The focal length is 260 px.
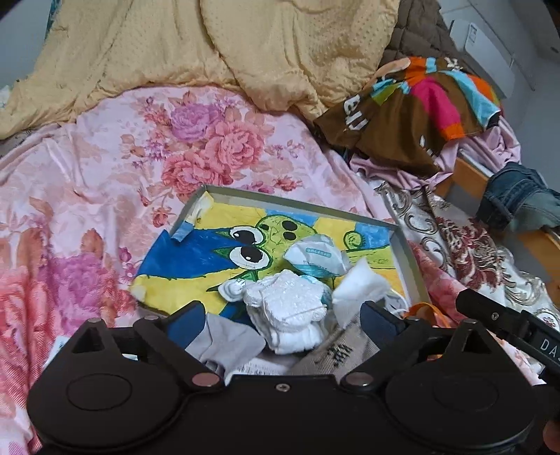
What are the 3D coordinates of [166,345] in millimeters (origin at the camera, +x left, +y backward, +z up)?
(38, -74, -34)

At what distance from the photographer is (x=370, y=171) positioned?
58.5 cm

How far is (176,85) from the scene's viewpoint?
556mm

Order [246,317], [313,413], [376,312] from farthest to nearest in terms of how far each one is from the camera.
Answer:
1. [246,317]
2. [376,312]
3. [313,413]

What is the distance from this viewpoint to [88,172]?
0.374 metres

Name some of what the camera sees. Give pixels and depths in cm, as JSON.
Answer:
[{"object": "glossy pink rose-print sheet", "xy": [105, 182], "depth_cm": 35.0}, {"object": "shallow grey-rimmed cartoon-lined tray", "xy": [408, 252], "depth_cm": 40.9}, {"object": "dimpled tan quilt", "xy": [210, 46], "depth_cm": 59.9}, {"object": "nubbly white folded cloth", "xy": [291, 312], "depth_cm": 24.0}]

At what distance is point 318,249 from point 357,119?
46.2 cm

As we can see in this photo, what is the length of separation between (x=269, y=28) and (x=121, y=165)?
2.229ft

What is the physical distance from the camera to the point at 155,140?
19.35 inches

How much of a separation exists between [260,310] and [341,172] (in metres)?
0.437

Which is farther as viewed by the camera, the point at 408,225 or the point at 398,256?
the point at 408,225

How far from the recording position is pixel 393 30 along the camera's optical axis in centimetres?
55.3

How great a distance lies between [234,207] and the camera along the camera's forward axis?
442 mm

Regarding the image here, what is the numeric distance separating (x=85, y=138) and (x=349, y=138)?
2.070 feet

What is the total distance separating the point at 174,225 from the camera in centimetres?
33.6

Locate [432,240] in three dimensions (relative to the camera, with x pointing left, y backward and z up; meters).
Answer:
(-0.276, -0.430, 0.001)

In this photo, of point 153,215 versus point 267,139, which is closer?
point 153,215

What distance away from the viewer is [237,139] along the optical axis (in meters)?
0.576
